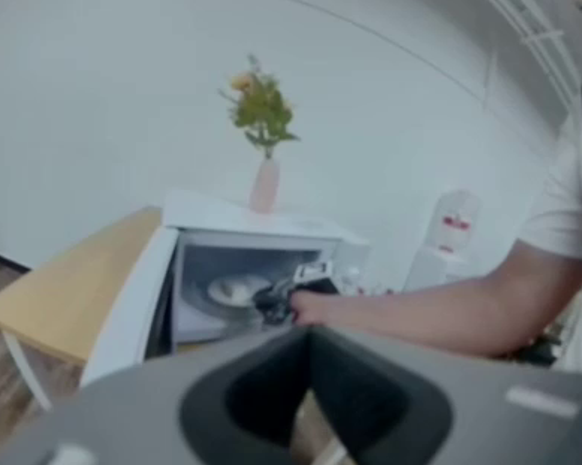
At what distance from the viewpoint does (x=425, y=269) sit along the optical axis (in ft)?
4.854

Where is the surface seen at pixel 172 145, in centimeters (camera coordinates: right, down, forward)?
(-61.5, -43.8, 104.7)

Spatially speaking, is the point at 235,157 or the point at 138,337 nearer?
the point at 138,337

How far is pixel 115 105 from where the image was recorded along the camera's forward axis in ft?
3.027

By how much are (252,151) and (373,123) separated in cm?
74.4

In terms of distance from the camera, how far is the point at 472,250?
1709mm

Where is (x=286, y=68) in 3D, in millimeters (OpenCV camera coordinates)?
(-35, -887, 1040)

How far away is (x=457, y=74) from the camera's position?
120.4 cm

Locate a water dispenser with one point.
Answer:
(457,233)

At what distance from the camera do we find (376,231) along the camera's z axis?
4.699 ft

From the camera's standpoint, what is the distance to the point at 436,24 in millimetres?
1066

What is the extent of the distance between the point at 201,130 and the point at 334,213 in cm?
87.5

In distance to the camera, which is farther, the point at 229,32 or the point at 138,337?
the point at 229,32

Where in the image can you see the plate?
[231,290]

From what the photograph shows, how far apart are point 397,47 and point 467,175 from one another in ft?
3.667

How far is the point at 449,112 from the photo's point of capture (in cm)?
128.0

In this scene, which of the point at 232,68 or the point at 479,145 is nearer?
the point at 232,68

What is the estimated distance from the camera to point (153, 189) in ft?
3.569

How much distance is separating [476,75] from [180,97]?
7.101 feet

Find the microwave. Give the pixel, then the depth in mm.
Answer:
(258, 257), 669 mm
